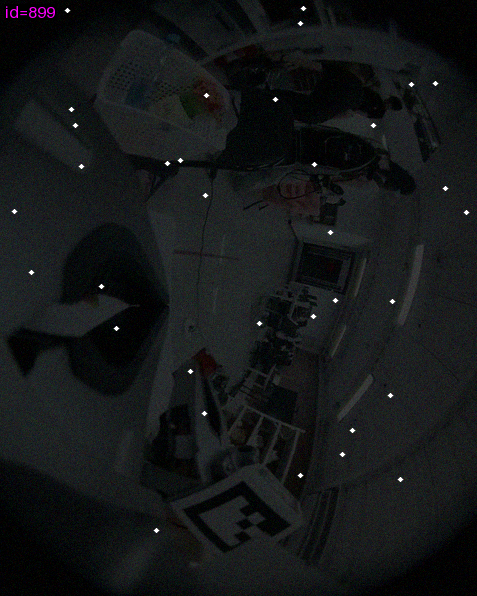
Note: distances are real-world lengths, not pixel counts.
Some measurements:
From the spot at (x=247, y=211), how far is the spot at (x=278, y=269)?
About 2.40 m
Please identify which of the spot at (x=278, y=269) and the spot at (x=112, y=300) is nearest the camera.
The spot at (x=112, y=300)
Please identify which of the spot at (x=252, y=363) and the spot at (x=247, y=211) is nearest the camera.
The spot at (x=247, y=211)
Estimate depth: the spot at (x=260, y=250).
About 2.32 m
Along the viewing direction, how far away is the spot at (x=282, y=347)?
About 4.43 m
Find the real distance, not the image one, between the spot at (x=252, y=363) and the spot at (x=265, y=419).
About 1.86 m
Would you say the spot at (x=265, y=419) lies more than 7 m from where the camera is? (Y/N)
N
